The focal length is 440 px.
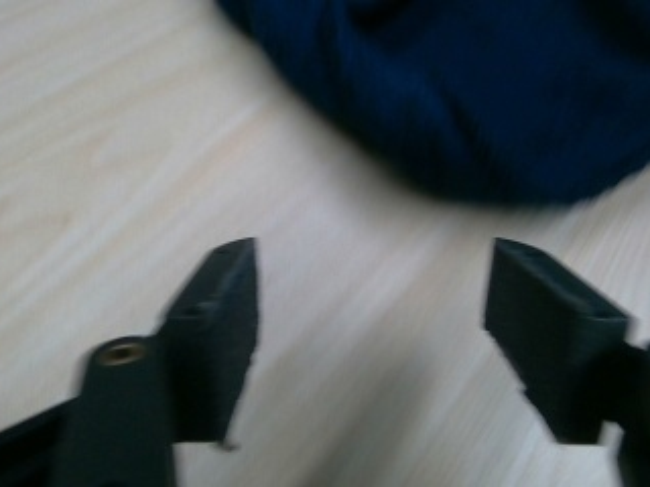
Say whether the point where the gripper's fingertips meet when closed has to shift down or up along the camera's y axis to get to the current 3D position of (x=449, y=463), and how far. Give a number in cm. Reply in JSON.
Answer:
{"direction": "down", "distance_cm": 5.0}

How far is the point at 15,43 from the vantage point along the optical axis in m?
0.190

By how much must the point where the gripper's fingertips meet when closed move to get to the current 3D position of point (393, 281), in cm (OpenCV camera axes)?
(0.9, 0.4, 2.6)

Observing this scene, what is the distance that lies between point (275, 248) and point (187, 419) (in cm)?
7.8

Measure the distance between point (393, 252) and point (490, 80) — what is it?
8.8 centimetres

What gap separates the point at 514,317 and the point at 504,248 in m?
0.015

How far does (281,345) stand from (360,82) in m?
0.099

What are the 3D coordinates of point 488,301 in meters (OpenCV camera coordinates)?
(0.037, 0.013, 0.099)

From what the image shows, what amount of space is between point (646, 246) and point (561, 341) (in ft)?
0.343

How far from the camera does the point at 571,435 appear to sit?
7.4cm

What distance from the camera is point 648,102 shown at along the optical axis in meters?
0.170

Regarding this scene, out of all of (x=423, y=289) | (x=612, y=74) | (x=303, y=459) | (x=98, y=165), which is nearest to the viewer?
(x=303, y=459)

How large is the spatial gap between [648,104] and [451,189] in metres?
0.092

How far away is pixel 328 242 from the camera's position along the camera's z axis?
0.145 metres

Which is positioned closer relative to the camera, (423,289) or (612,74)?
(423,289)

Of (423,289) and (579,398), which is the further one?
(423,289)

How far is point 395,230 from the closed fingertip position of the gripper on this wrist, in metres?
0.039

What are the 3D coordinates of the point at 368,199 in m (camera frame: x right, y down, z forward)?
(0.015, -0.015, 0.154)

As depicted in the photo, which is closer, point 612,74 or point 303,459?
point 303,459

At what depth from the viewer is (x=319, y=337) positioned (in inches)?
5.11

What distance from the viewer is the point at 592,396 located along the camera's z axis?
7.2 cm

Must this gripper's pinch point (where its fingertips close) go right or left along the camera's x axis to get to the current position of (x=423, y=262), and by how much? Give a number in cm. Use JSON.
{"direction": "right", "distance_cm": 2.0}

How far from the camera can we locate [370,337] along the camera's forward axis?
0.427 ft

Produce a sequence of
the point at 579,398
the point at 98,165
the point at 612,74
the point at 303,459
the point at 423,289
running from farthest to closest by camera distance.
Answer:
the point at 612,74, the point at 98,165, the point at 423,289, the point at 303,459, the point at 579,398

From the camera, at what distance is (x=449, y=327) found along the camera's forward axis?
0.132m

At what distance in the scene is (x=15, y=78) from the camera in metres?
0.180

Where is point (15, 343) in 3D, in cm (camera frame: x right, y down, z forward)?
(-8.8, 2.9, 12.7)
